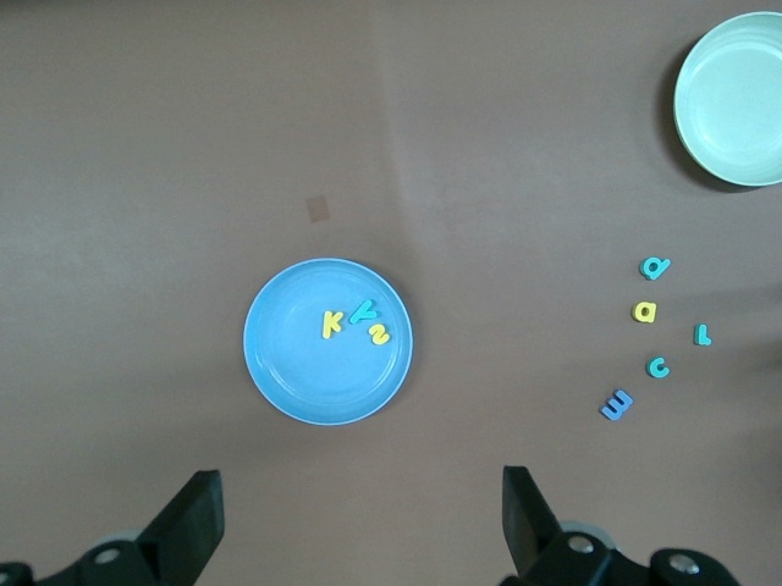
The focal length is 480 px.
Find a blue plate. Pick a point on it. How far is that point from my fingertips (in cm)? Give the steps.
Where the fingertips would meet: at (365, 477), depth ≈ 16.4 cm
Blue plate: at (324, 375), depth ≈ 57.5 cm
Ahead = object depth - fingertip depth = 57.5 - 16.4 = 41.1 cm
Right of the fingertips ≈ -7.5 cm
Down from the fingertips ≈ 3.1 cm
Distance = sqrt(ahead^2 + right^2 + down^2) = sqrt(41.1^2 + (-7.5)^2 + 3.1^2) = 41.9 cm
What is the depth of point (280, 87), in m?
0.558
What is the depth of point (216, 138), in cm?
56.0
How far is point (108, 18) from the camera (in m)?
0.549
